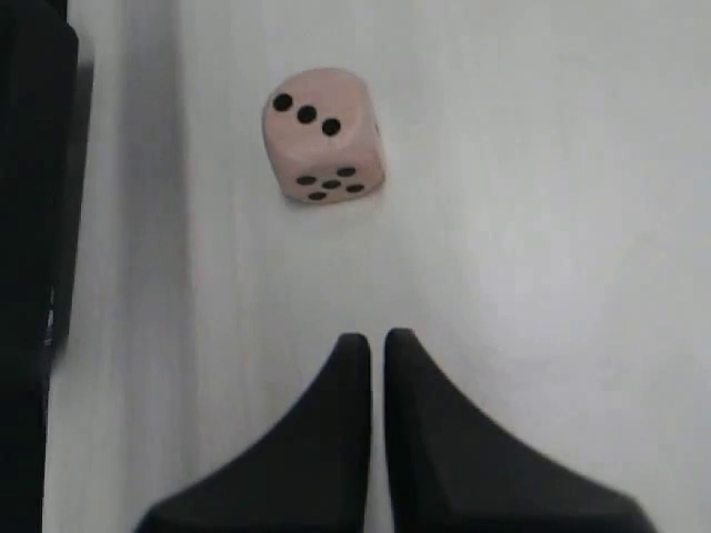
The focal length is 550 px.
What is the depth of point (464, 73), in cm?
17.5
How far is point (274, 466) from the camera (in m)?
0.066
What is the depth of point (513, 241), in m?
0.155
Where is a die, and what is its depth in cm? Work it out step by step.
Pixel: (319, 124)
Edges: (305, 72), (338, 201)
Size in the image = sqrt((338 - 305)^2 + (201 - 72)^2) = 133 px
Actual size: about 3.8 cm
Distance from the camera = focal length * actual size / size in the image = 550 * 3.8 / 133 = 15.7 cm
